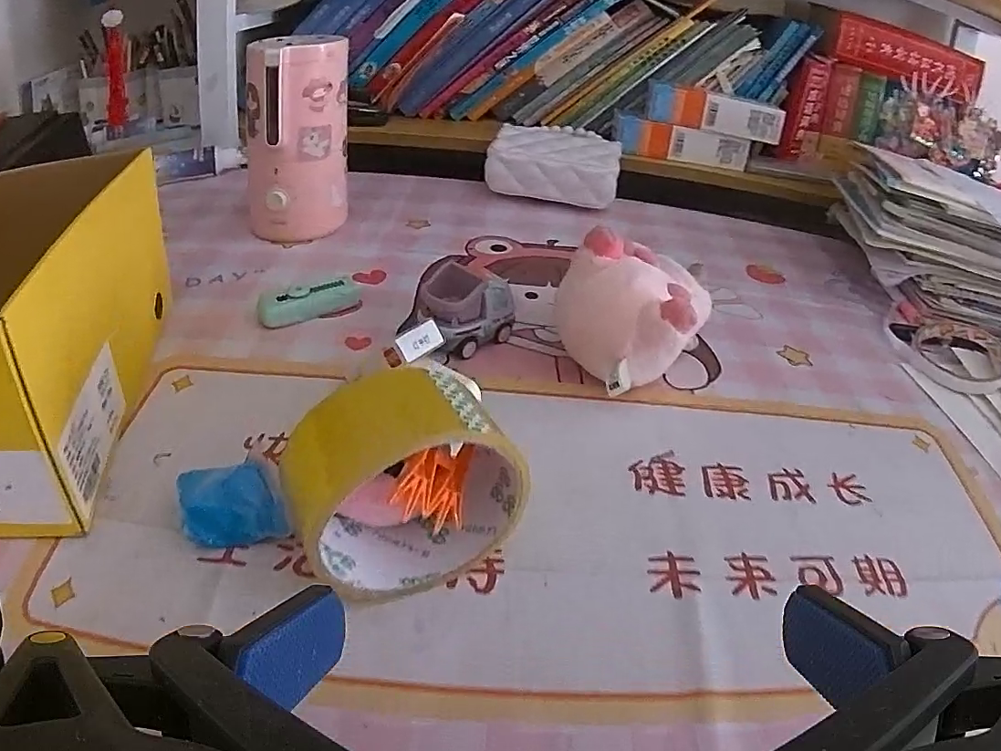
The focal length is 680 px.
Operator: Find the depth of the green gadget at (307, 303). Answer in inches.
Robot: 16 inches.
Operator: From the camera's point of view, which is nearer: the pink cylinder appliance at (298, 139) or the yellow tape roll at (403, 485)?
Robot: The yellow tape roll.
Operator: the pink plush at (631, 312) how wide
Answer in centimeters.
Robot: 8 centimeters.
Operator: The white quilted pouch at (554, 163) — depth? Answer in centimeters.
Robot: 59 centimeters.
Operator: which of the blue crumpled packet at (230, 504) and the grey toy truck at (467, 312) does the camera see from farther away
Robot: The grey toy truck.
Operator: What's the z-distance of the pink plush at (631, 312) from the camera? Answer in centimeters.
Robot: 36 centimeters.
